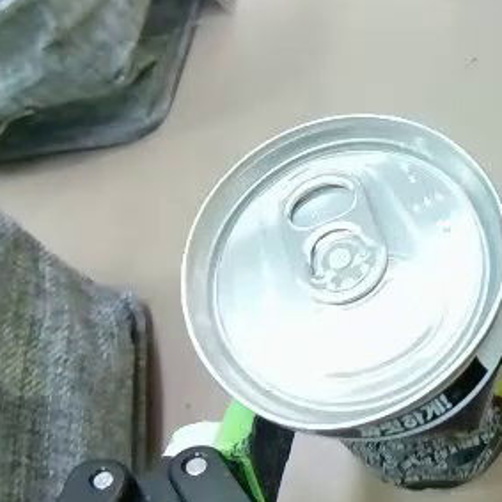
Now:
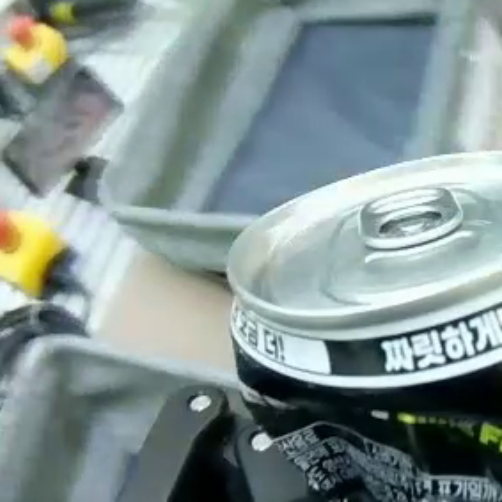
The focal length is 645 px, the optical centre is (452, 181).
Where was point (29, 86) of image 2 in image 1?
out of view
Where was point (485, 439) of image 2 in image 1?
moved
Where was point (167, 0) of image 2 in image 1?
out of view
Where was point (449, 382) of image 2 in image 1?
moved
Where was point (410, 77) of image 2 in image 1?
out of view
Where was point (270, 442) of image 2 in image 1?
on the gripper
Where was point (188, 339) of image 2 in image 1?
out of view
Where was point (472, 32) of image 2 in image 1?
out of view
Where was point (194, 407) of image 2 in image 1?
on the gripper
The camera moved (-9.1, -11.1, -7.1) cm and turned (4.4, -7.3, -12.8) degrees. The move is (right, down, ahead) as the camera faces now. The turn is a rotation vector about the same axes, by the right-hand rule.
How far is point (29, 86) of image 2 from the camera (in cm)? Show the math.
Match in image 1: out of view, so can't triangulate
Depth by eye ≈ 77.6 cm
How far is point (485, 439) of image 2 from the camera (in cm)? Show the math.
Match in image 1: it moved, so can't triangulate
Depth by eye ≈ 9.1 cm
